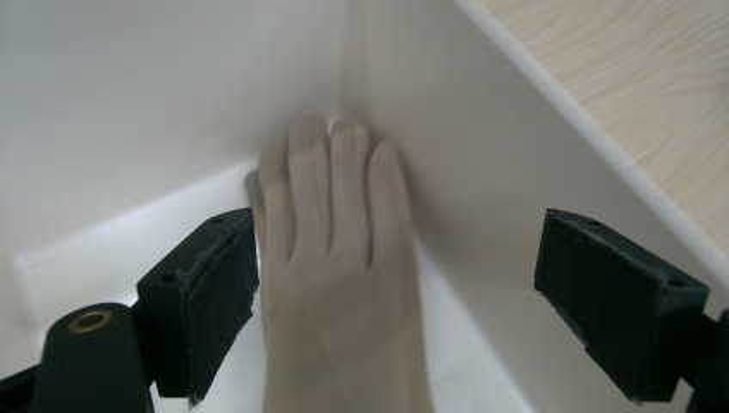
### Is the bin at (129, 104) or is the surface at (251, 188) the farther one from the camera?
the surface at (251, 188)

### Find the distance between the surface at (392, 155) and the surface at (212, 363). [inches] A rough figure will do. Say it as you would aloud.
seven inches

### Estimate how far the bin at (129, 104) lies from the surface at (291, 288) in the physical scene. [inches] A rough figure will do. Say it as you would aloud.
five inches

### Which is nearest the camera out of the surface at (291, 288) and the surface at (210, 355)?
the surface at (210, 355)

